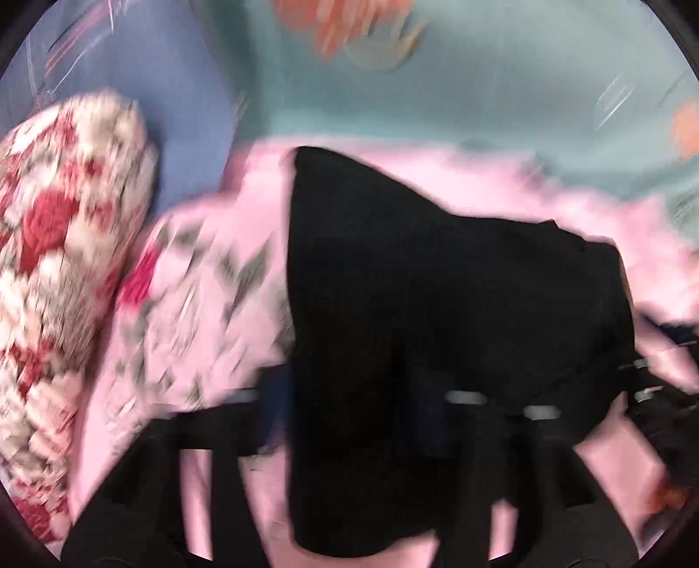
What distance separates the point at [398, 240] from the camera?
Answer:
It's roughly 17.3 centimeters from the lens.
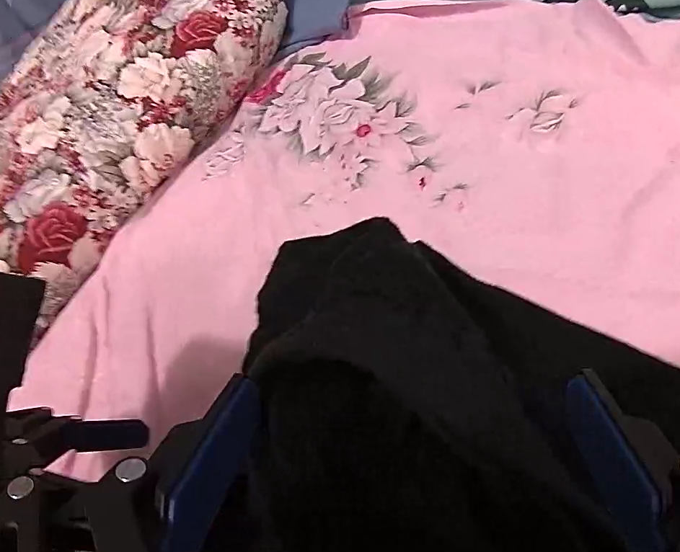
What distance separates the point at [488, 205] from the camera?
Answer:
It's roughly 28.7 centimeters from the lens.
